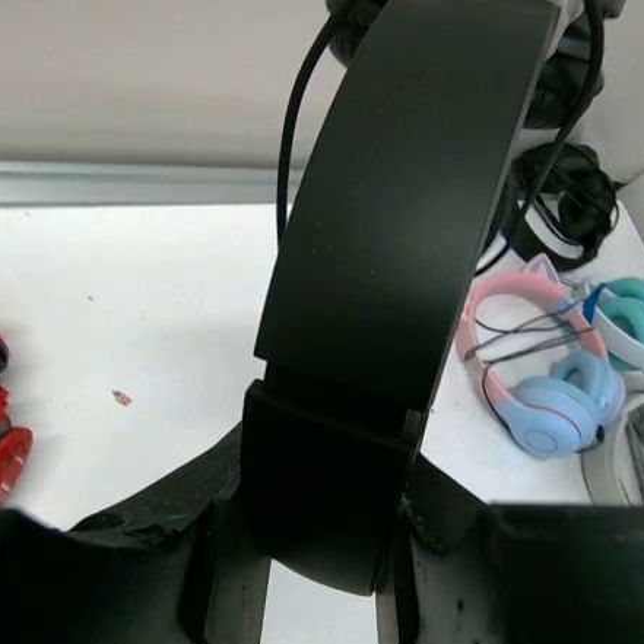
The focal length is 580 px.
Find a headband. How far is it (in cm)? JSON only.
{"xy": [538, 285], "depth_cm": 65.9}
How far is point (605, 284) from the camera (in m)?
0.709
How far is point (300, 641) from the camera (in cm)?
42.5
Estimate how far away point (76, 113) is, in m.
0.453
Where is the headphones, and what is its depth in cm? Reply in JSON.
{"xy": [557, 415], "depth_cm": 54.1}
